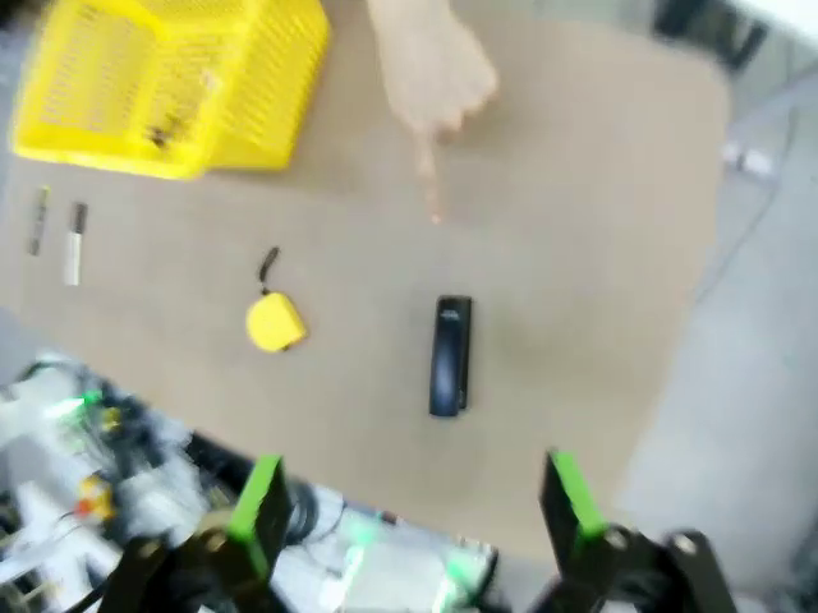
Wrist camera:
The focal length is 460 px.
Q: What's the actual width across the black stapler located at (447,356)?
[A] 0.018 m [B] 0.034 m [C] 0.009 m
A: [B] 0.034 m
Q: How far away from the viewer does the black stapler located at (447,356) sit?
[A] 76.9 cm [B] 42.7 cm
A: [B] 42.7 cm
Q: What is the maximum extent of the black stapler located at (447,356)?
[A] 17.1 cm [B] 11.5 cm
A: [B] 11.5 cm
